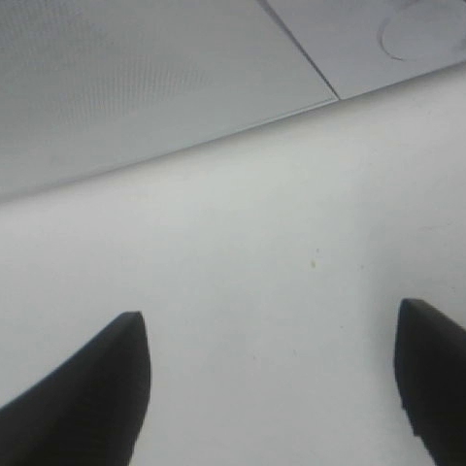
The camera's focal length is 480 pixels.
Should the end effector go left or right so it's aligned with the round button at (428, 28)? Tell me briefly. Hmm, right.
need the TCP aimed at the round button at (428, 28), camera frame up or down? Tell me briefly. Looks like up.
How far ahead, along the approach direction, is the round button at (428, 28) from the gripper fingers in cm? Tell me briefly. 9 centimetres forward.
